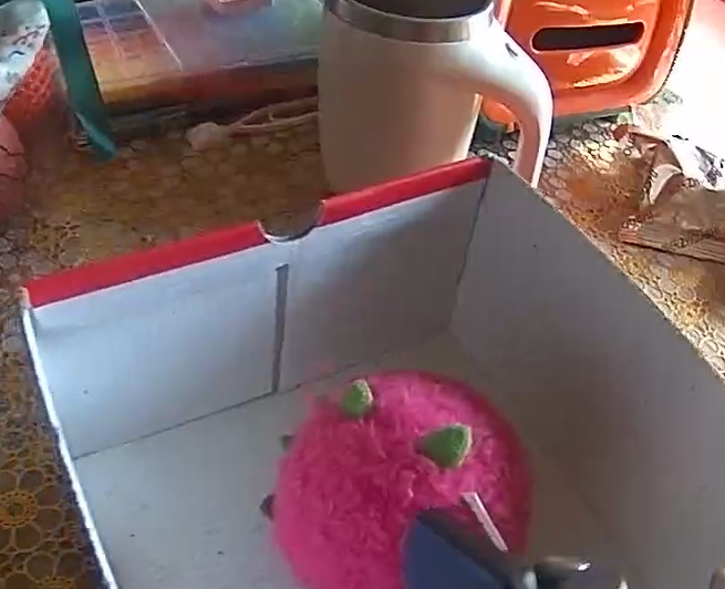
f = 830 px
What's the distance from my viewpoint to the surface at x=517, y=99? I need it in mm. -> approximately 406 millimetres
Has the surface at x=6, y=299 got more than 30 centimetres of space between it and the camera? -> yes
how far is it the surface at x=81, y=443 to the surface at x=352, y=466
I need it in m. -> approximately 0.128 metres
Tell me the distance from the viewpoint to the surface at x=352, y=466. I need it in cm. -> approximately 26.9 centimetres
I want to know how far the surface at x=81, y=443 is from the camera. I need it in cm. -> approximately 32.7 centimetres
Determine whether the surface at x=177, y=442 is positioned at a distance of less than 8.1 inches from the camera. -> no
